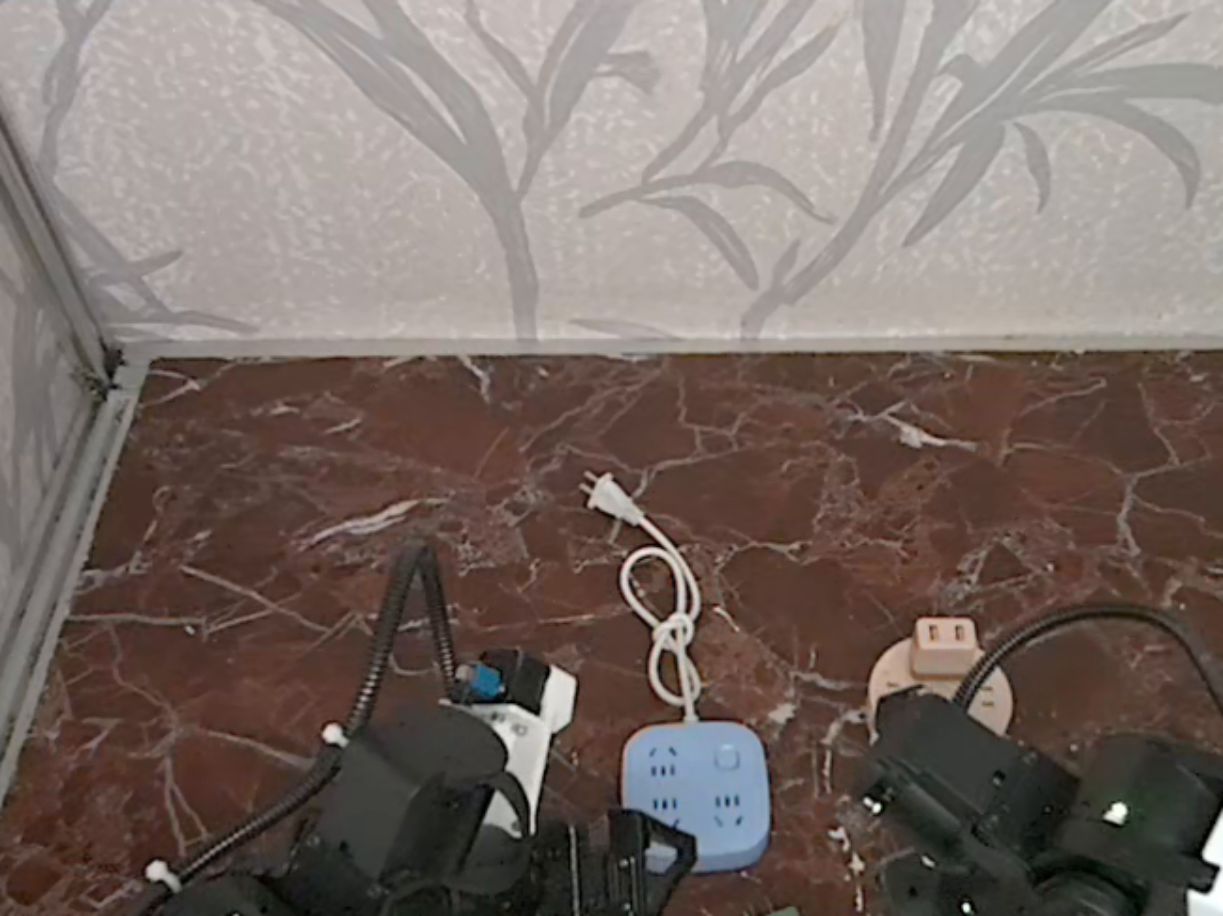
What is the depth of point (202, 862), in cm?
59.1
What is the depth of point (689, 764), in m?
0.95
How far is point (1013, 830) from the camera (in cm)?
60.1
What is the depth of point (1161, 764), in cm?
56.4
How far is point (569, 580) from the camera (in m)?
1.09
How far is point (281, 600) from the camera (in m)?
1.08
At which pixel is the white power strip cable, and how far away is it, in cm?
(661, 585), 108.1 cm
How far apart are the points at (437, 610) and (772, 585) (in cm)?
43.1
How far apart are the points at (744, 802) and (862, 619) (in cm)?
19.8
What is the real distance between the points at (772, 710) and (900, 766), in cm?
40.1
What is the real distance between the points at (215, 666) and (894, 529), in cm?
53.6
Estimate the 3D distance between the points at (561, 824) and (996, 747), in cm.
21.3
